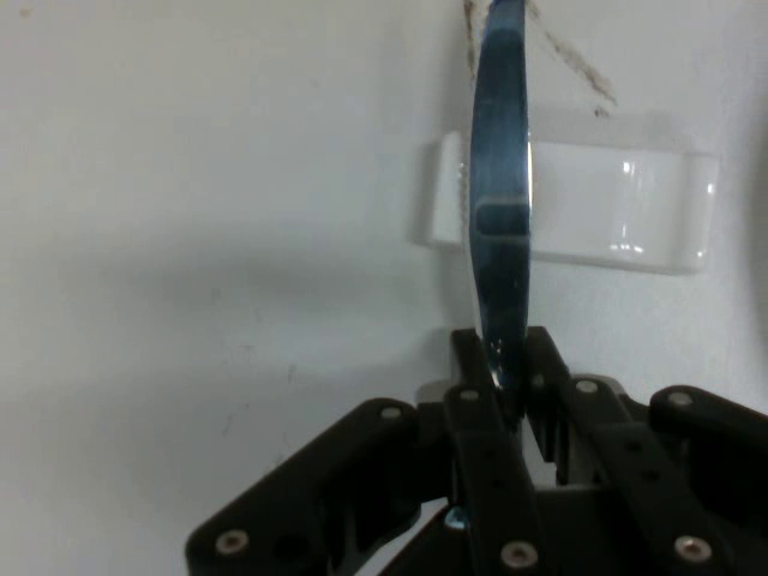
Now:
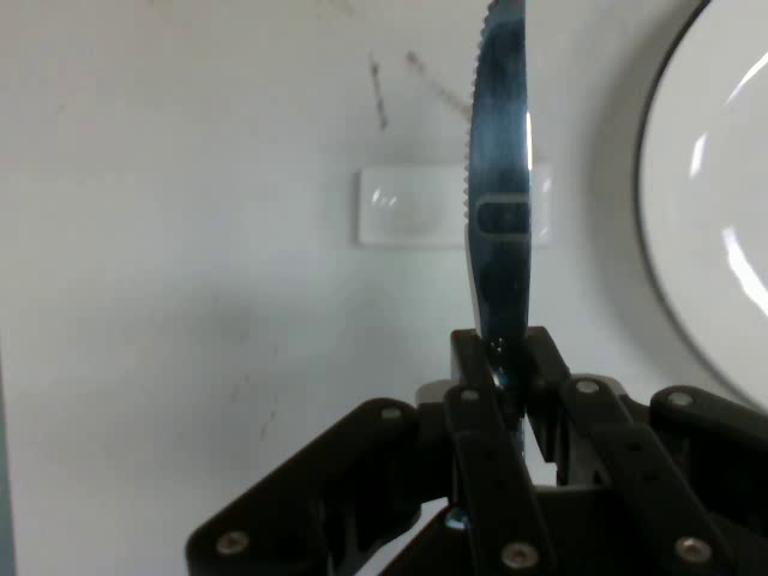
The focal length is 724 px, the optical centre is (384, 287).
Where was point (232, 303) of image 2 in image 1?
[241, 293]
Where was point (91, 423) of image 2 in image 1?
[27, 436]
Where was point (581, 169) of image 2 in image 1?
[751, 163]
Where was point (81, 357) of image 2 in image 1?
[21, 344]
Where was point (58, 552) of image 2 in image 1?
out of view
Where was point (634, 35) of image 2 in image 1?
out of view
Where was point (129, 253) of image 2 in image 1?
[103, 209]
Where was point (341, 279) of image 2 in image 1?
[397, 276]
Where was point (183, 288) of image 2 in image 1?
[174, 265]
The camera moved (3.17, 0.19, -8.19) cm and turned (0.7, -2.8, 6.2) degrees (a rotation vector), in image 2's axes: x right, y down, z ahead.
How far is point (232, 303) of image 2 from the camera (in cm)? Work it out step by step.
Match in image 1: (241, 293)
Lens distortion: small
Without the rotation = (241, 293) rotated by (-0.7, 2.8, -6.2) degrees = (279, 315)
Disparity in x = 279 − 232 = 47 px
Pixels from centre = 279 − 384 = -105 px
Depth = (focal length × move right − pixels from centre × move ahead) / disparity = (724 × 3.17 − (-105) × (-8.19)) / 47 = (2295.08 − 859.95) / 47 = 1435.13 / 47 = 30.5 cm
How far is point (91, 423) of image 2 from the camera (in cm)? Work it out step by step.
Match in image 1: (27, 436)
Lens distortion: small
Without the rotation = (27, 436) rotated by (-0.7, 2.8, -6.2) degrees = (87, 477)
Disparity in y = 477 − 423 = 54 px
Pixels from centre = 477 − 287 = 190 px
Depth = (focal length × move down − pixels from centre × move ahead) / disparity = (724 × 0.19 − 190 × (-8.19)) / 54 = (137.56 − (-1556.1)) / 54 = 1693.66 / 54 = 31.4 cm
